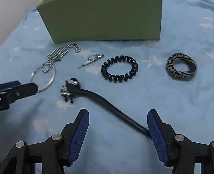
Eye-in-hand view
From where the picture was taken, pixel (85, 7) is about 20.2 centimeters away.
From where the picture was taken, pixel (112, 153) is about 13.2 centimeters away.
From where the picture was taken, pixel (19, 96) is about 15.0 centimeters away.
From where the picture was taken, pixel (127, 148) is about 13.1 centimeters away.
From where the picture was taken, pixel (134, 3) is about 17.8 centimeters away.
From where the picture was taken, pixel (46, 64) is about 25.7 centimeters away.
